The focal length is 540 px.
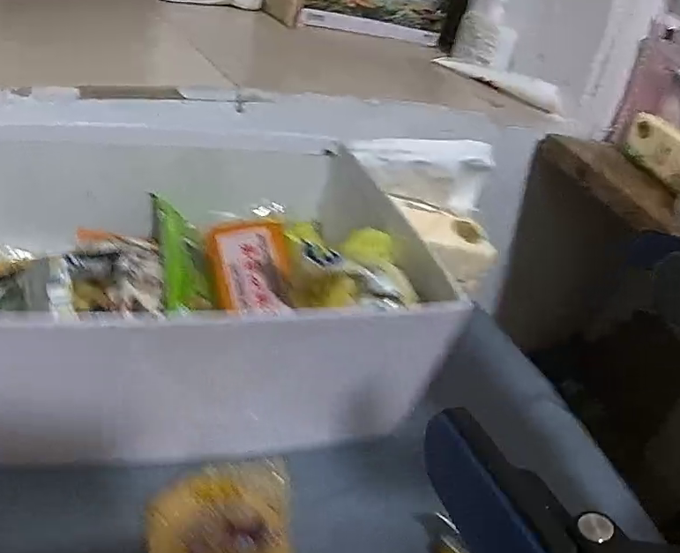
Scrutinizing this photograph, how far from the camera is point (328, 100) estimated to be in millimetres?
506

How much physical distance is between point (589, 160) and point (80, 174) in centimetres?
62.4

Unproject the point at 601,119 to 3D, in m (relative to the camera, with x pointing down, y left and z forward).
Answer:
(-0.237, -0.431, 0.774)

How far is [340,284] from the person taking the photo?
299mm

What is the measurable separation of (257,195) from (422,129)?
0.812ft

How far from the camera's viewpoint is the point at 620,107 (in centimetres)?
78.0

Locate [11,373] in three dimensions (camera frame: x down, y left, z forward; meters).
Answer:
(0.045, 0.143, 0.206)

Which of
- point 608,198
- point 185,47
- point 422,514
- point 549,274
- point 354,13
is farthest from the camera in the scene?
point 549,274

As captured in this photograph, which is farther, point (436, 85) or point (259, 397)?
point (436, 85)

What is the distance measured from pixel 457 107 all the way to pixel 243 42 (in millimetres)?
265

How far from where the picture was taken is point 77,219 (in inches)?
15.01

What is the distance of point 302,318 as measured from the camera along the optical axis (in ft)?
0.817

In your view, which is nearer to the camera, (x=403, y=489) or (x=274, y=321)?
(x=274, y=321)

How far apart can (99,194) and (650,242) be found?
36.6cm

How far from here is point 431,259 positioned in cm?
32.9

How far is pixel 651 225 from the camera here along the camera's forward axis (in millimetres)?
592

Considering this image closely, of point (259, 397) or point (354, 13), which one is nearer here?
point (259, 397)

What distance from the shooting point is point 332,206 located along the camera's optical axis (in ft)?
1.442

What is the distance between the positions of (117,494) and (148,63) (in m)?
0.376

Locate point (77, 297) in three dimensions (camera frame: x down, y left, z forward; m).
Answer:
(0.012, 0.138, 0.263)

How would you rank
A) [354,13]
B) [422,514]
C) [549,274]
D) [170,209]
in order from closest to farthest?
[422,514] < [170,209] < [354,13] < [549,274]

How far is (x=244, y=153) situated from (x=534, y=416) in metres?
0.319

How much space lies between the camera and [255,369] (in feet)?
0.857
